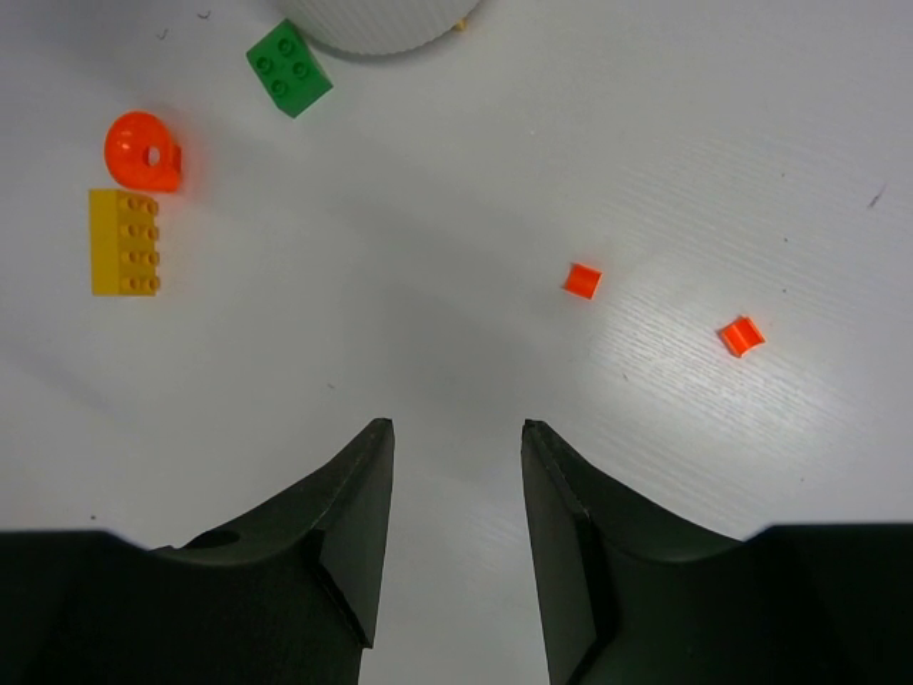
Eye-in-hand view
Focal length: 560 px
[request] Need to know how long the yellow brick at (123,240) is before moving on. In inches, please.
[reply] It comes to about 2.5 in.
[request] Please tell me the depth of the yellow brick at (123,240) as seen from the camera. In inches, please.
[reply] It's roughly 13.3 in from the lens.
